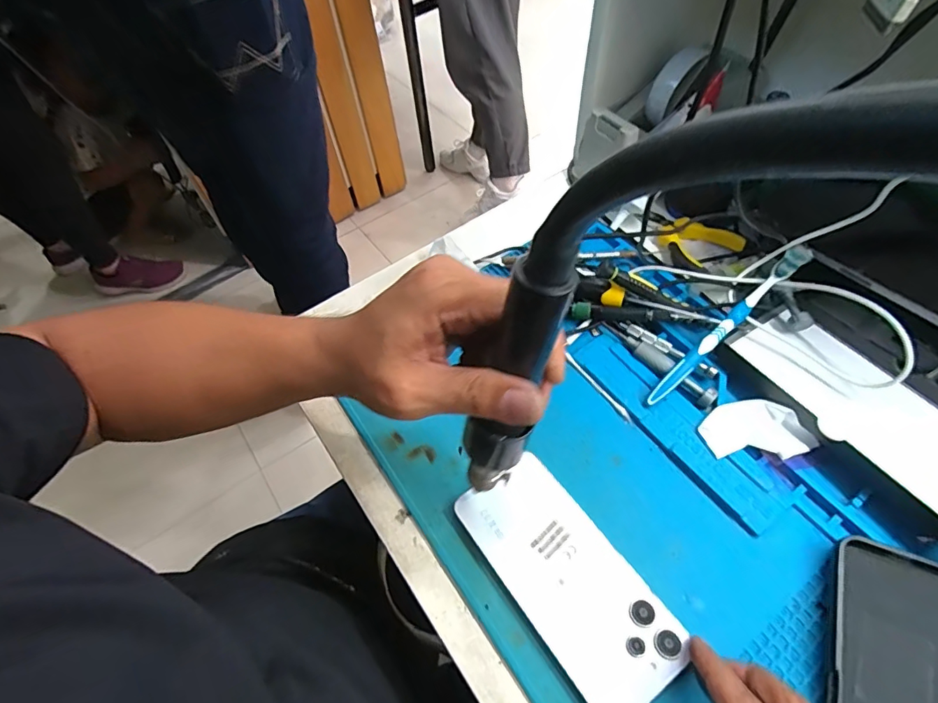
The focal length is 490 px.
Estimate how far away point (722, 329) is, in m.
0.390
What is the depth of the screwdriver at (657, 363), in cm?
40.7
